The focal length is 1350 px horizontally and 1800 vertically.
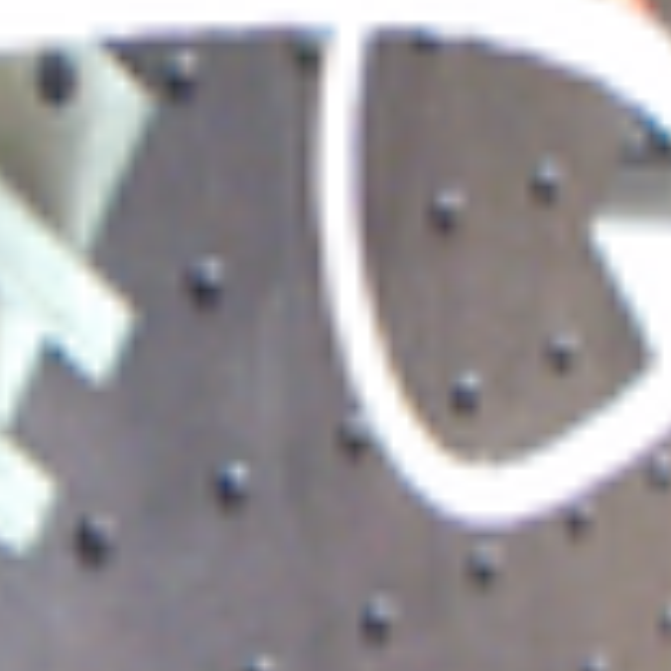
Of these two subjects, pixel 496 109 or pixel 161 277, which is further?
pixel 496 109

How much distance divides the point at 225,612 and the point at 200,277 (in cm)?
4.1

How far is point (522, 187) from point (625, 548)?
0.202 ft

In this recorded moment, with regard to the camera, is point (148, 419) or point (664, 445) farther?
point (664, 445)

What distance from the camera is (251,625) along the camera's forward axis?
0.219 metres

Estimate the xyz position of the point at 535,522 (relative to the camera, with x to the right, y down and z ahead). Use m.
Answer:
(0.038, 0.027, 0.255)

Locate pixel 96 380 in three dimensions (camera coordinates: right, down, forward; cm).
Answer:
(-3.6, 0.5, 20.2)

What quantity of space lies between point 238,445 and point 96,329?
0.050 metres

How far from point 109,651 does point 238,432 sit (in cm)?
3.4

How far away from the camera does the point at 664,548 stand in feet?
0.908

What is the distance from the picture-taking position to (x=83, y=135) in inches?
7.72

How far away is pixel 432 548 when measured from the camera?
0.240m

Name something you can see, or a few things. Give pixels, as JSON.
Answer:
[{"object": "cable", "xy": [341, 200]}]

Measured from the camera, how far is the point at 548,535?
0.843ft

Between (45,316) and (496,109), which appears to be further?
(496,109)

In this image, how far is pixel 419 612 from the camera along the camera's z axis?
0.239 meters

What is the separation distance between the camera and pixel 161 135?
0.678ft

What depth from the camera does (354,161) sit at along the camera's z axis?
227 millimetres
